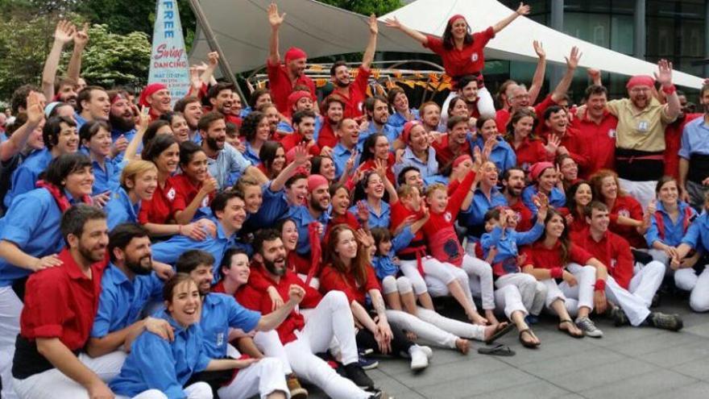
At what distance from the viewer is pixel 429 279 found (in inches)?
229

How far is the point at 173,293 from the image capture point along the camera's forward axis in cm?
382

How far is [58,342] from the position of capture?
339 cm

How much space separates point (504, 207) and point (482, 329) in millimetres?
1213

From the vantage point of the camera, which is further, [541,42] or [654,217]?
[541,42]

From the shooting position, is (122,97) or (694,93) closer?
(122,97)

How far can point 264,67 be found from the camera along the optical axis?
14094 millimetres

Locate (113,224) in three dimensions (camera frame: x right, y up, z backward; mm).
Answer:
(-1467, -152, -4297)

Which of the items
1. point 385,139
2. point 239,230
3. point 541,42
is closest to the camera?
point 239,230

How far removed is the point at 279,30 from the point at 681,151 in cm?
737

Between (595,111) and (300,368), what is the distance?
4561 millimetres

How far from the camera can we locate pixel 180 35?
30.2 feet

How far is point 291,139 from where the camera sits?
6.56m

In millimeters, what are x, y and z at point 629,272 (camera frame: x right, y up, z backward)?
(2420, -638, -6219)

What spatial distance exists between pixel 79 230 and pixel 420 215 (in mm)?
3002

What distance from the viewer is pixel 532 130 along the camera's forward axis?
7.33 metres

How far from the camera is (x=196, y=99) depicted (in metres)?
6.20

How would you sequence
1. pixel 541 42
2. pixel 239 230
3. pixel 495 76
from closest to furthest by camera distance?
pixel 239 230
pixel 541 42
pixel 495 76

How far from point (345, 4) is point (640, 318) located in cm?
1635

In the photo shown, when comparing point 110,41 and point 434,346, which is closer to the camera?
point 434,346

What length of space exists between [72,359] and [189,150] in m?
1.98

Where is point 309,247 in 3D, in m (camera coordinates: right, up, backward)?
(-0.35, -0.37, -5.48)

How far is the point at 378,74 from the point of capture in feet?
43.5
